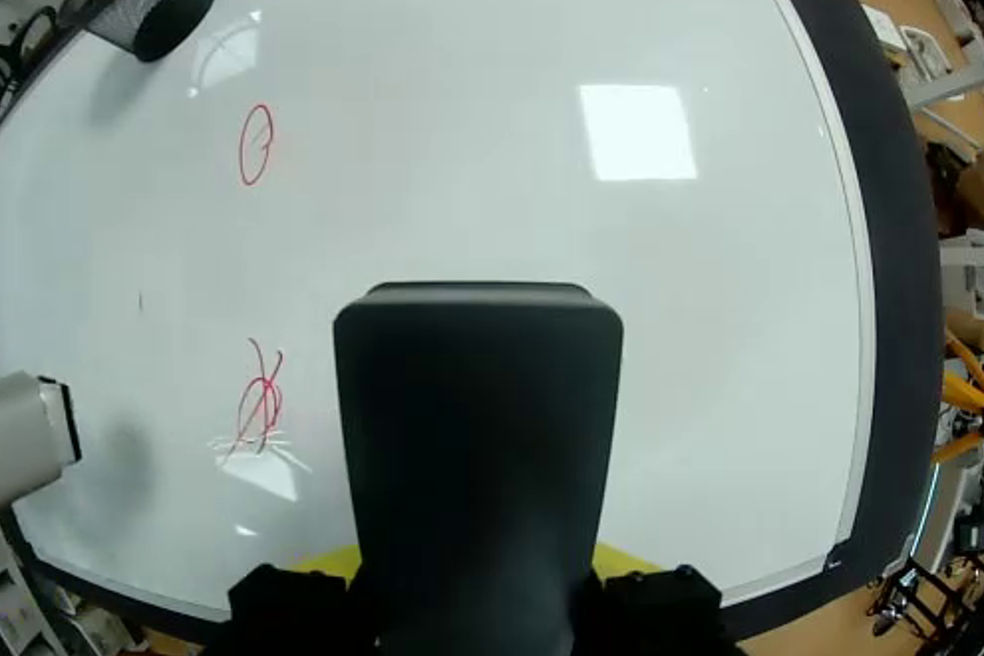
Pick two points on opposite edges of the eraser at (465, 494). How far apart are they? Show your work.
Actual size ≈ 5.1 cm
Edge pixels: (350, 494), (603, 494)
Apparent size = 603 - 350 = 253 px
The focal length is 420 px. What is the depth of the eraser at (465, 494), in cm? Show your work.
Distance = focal length * actual size / apparent size = 420 * 5.1 / 253 = 8.5 cm
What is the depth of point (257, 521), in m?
0.224
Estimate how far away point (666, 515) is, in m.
0.200
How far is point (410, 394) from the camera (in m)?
0.073
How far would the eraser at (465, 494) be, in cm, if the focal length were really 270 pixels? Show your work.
Distance = focal length * actual size / apparent size = 270 * 5.1 / 253 = 5.4 cm
